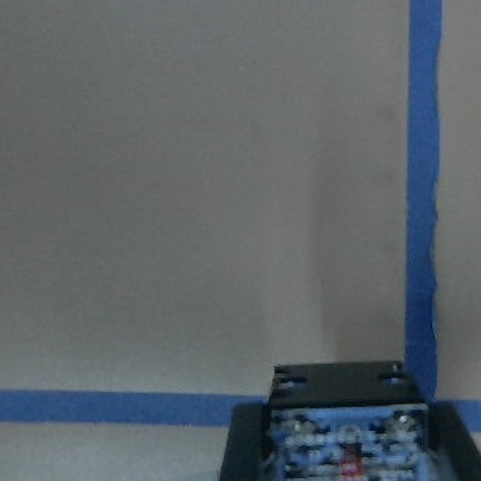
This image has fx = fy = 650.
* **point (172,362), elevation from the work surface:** 0 mm
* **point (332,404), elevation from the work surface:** 63 mm
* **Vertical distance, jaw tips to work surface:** 37 mm
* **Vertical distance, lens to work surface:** 199 mm
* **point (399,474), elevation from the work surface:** 64 mm
